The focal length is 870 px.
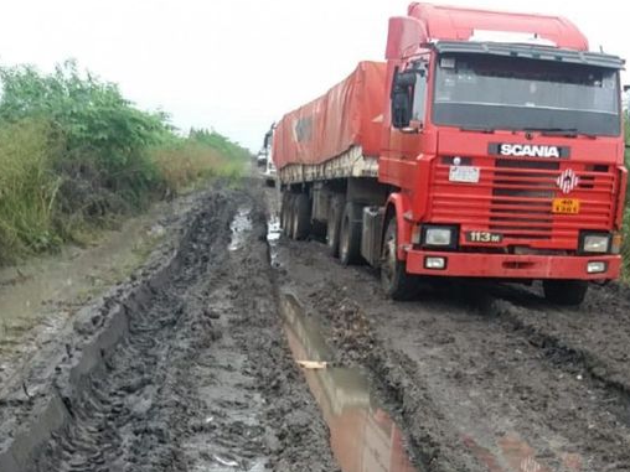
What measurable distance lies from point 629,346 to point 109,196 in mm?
13874

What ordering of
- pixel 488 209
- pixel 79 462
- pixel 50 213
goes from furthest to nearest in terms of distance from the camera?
pixel 50 213, pixel 488 209, pixel 79 462

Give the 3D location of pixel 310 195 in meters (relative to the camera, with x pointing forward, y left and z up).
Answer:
(17.80, 0.09, 0.84)

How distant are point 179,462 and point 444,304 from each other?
19.3 ft

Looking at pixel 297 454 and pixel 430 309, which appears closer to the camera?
pixel 297 454

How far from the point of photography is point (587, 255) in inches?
378

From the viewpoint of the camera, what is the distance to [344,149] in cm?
1332

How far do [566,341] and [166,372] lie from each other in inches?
147

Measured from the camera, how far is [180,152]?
112 feet

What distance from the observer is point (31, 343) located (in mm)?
7898

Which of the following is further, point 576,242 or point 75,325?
point 576,242

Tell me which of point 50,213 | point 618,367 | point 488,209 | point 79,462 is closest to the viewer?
point 79,462

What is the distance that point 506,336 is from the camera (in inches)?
341

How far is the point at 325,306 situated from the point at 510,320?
7.64ft

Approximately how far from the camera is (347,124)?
1306cm

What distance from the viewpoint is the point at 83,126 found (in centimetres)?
1885

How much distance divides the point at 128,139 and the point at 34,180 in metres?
6.43

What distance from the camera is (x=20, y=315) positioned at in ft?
30.3

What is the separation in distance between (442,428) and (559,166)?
4432 millimetres

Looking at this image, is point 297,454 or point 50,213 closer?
point 297,454

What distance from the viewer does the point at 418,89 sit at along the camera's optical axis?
9680 mm

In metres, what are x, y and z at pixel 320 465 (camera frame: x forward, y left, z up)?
(5.09, -0.03, -1.35)

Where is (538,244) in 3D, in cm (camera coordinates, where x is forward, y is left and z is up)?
(950, -246, -10)
